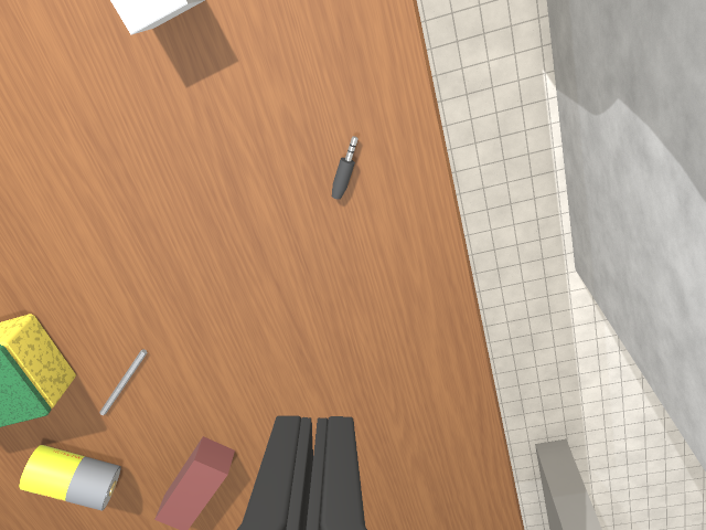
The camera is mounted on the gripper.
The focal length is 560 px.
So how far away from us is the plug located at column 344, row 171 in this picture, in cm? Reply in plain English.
The plug located at column 344, row 171 lies at roughly 31.0cm from the camera.
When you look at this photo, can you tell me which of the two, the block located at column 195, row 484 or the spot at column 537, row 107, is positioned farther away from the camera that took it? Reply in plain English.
Between the block located at column 195, row 484 and the spot at column 537, row 107, the object deeper in the scene is the spot at column 537, row 107.
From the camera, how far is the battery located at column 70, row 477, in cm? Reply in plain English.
The battery located at column 70, row 477 has a depth from the camera of 41.1cm.
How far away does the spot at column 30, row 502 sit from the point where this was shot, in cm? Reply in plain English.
From the viewpoint of this photo, the spot at column 30, row 502 is 46.6cm away.
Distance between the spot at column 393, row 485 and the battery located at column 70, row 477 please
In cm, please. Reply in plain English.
The vector from the spot at column 393, row 485 to the battery located at column 70, row 477 has a length of 24.2cm.
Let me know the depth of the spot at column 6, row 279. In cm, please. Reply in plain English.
The spot at column 6, row 279 sits 36.2cm from the camera.
